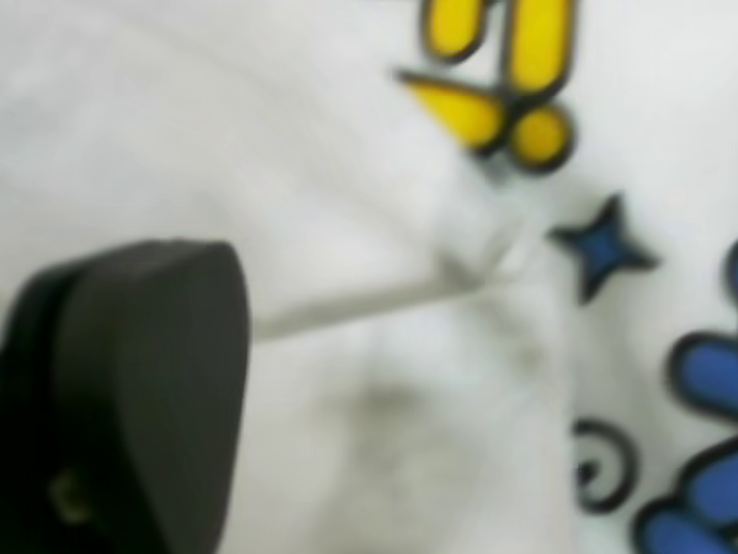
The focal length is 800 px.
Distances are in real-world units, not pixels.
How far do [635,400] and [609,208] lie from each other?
48mm

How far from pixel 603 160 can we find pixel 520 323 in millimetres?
45

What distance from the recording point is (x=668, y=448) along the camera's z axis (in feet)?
0.58

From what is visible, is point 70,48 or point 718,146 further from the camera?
point 70,48

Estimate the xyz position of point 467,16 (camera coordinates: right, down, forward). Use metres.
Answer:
(0.027, -0.069, 0.217)

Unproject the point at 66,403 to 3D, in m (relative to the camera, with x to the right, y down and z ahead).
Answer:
(-0.027, 0.012, 0.077)

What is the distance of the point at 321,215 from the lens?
229mm

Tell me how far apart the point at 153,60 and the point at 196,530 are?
0.20m

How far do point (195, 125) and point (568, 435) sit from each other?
0.14m

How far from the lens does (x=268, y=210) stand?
0.24m

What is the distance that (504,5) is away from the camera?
0.696ft

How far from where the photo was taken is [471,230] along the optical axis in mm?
208

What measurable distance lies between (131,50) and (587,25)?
145mm

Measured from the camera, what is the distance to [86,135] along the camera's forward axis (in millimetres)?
272

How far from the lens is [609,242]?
0.627ft

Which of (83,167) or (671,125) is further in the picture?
(83,167)

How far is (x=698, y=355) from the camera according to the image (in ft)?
0.58

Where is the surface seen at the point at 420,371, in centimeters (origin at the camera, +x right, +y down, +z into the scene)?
(1.4, 2.4, 20.0)

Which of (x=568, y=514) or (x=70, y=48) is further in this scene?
(x=70, y=48)

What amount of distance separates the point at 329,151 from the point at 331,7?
42mm

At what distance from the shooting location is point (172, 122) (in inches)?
10.14
